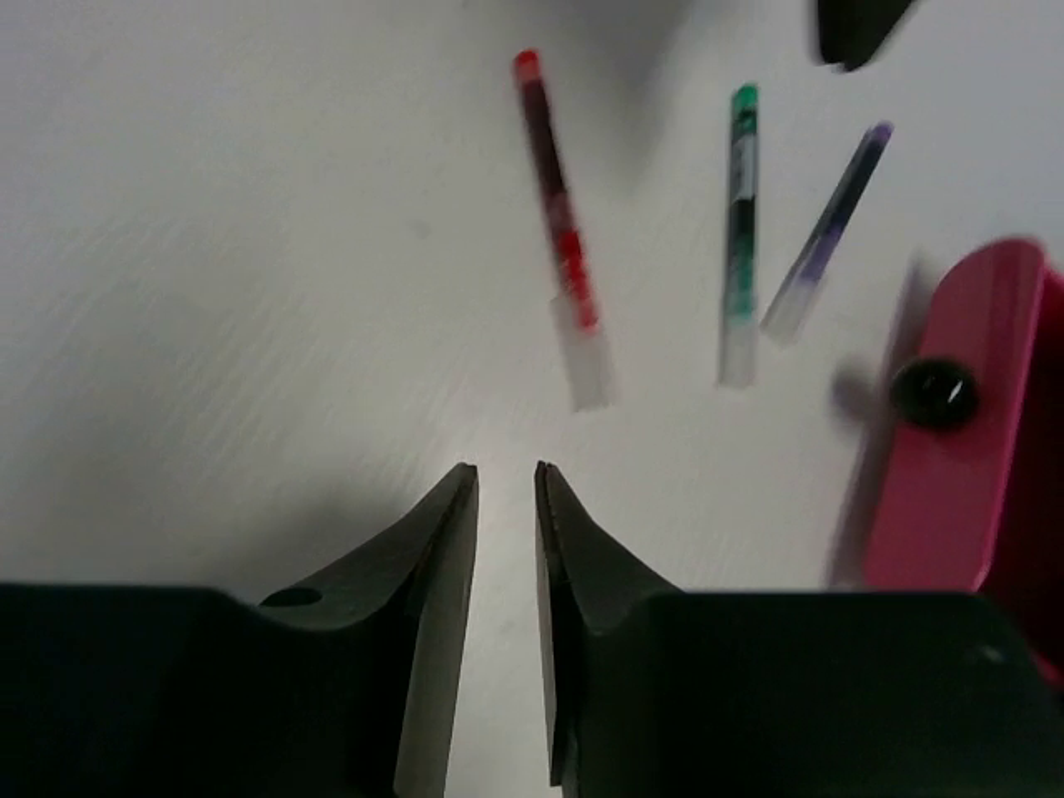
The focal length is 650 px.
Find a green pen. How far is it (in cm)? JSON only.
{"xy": [740, 298], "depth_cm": 26.9}
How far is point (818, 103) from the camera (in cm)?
31.7
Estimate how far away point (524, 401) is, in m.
0.23
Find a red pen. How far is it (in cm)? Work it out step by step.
Position in the image: (526, 65)
Opposite edges: (522, 51), (587, 333)
Size in pixels = sqrt((587 - 522)^2 + (333 - 51)^2) = 289 px
Real size: about 11.4 cm
Depth = focal length * real size / size in pixels = 650 * 11.4 / 289 = 25.6 cm
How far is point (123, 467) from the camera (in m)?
0.18
